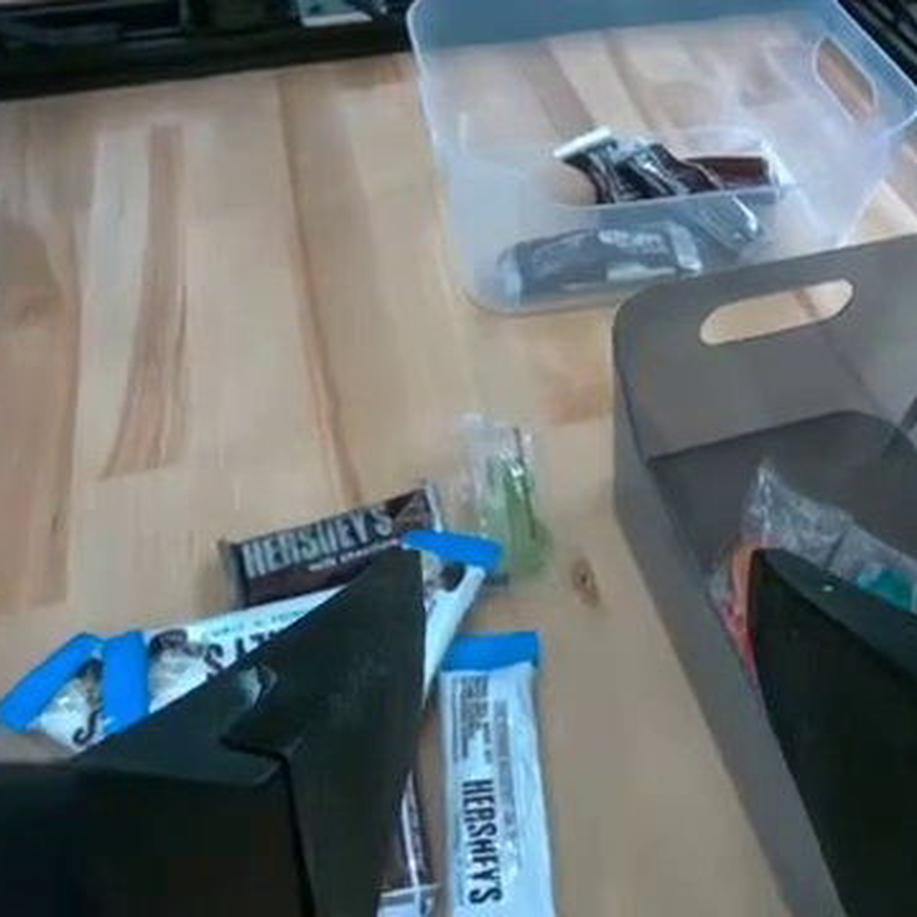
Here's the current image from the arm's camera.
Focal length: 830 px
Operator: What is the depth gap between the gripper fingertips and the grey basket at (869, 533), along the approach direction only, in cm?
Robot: 17.2 cm
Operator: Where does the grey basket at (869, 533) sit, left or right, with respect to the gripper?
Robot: Right
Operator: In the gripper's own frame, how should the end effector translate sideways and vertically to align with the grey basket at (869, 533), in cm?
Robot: Right 11.1 cm and down 7.6 cm
